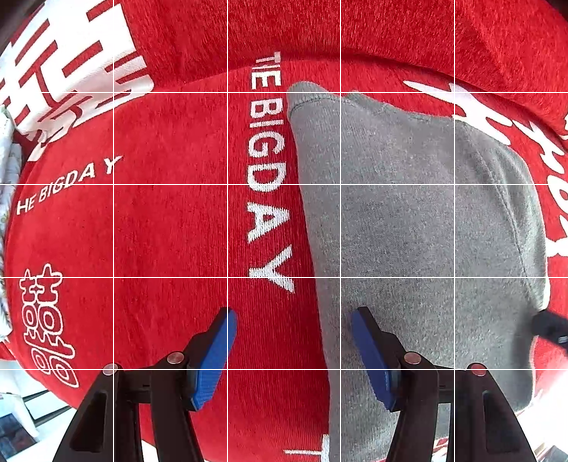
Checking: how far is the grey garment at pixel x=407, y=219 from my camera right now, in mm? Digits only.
124

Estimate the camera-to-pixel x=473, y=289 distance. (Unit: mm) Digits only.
111

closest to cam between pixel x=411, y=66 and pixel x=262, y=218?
pixel x=262, y=218

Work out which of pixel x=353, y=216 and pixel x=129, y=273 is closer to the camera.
pixel x=353, y=216

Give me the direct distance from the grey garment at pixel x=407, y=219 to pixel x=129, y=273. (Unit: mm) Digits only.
251

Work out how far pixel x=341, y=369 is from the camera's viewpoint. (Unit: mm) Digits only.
116

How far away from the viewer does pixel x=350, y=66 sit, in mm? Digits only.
232

